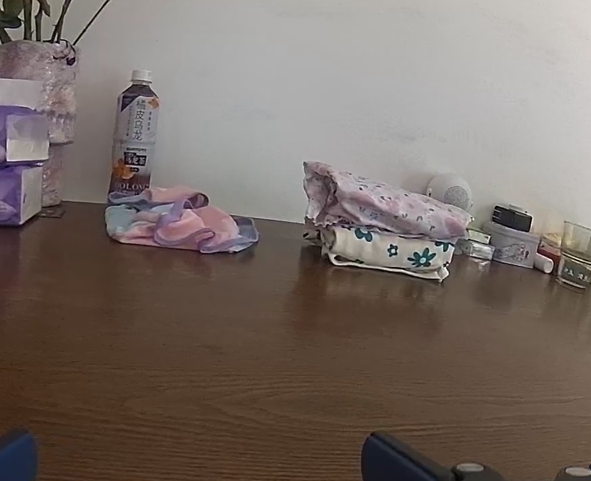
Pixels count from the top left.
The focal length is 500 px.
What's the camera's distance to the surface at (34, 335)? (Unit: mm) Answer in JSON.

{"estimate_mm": 271}

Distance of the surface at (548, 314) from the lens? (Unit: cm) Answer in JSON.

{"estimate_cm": 56.7}

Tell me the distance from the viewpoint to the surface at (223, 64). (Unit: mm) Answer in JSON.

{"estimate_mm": 758}

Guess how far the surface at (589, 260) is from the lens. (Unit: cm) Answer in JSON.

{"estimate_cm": 79.2}

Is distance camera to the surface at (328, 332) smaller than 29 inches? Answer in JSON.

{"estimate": true}

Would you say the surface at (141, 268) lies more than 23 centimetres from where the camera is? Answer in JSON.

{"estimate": true}

